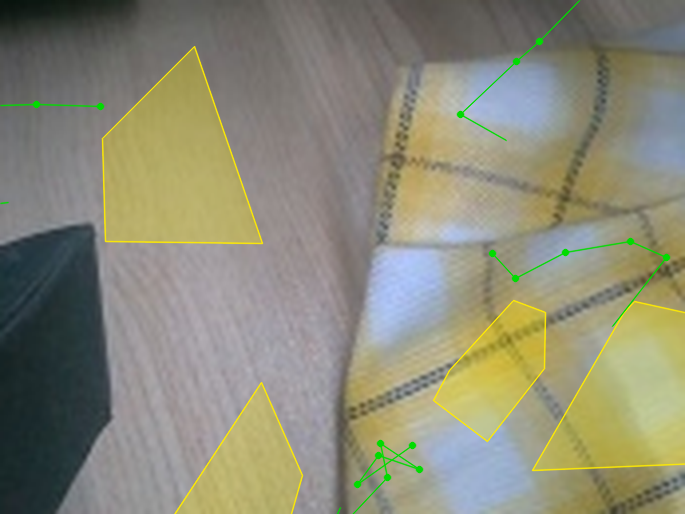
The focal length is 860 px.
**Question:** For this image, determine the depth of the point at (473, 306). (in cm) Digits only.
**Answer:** 13.6

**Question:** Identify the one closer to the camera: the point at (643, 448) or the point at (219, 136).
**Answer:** point at (643, 448)

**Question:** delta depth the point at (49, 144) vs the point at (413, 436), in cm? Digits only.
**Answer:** 2.6

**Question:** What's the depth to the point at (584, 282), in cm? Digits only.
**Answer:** 14.0

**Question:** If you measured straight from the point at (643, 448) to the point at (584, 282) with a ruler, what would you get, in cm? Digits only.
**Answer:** 2.8

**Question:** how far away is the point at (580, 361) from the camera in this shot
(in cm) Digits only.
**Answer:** 13.4

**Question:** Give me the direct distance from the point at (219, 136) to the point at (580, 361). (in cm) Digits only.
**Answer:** 7.4

